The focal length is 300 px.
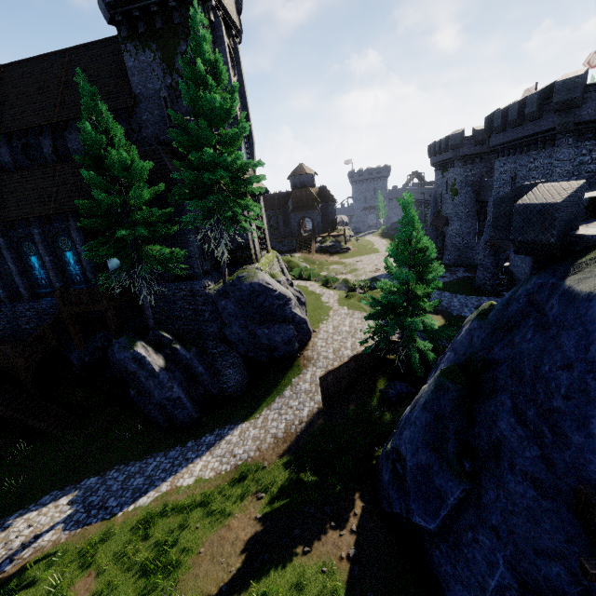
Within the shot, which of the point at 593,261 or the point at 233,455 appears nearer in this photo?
the point at 593,261

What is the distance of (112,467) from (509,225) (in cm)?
2340

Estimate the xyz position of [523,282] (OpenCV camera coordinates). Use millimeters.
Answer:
(7951, -541, 10492)

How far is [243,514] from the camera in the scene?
1306 cm

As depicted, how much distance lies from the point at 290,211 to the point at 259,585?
181 feet

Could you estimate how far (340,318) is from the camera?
81.0ft

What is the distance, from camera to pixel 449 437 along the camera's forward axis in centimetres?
1004

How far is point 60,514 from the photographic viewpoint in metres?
14.3

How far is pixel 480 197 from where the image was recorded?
39.4 metres

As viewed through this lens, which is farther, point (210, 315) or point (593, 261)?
point (210, 315)

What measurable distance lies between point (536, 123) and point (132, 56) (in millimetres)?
29115

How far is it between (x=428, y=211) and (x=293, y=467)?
63.0m

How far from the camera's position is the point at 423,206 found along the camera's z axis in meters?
67.8

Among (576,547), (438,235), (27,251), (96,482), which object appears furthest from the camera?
(438,235)

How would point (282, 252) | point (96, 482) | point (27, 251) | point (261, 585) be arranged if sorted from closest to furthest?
point (261, 585) < point (96, 482) < point (27, 251) < point (282, 252)

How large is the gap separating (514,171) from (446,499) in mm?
28733

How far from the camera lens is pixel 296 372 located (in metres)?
20.0

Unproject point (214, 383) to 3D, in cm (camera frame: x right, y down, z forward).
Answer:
(-581, 594, 2078)

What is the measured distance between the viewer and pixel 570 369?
23.5 feet

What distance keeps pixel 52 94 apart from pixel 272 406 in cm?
2687

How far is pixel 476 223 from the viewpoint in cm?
4109

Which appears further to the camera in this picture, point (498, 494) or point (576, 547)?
point (498, 494)

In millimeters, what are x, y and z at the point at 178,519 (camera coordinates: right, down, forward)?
(-5327, 9846, 13266)
